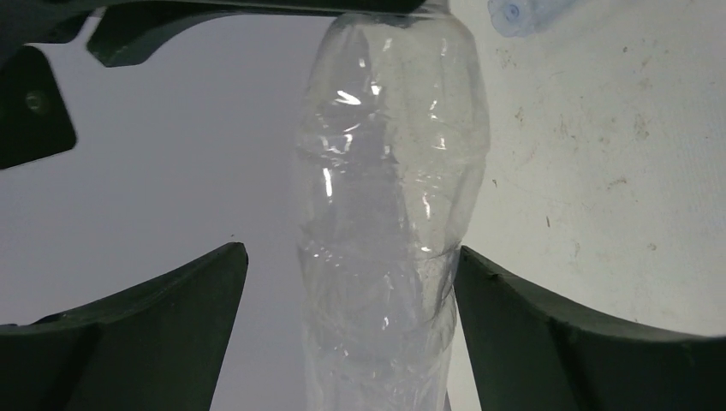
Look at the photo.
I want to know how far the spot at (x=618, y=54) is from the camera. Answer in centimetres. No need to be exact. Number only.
30
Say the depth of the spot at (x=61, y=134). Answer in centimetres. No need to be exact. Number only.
14
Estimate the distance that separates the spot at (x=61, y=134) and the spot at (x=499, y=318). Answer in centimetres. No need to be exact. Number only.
17
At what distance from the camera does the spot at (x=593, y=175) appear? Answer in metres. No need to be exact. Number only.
0.35
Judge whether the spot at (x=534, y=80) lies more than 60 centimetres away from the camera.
Nope.
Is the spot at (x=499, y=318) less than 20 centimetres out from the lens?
Yep.
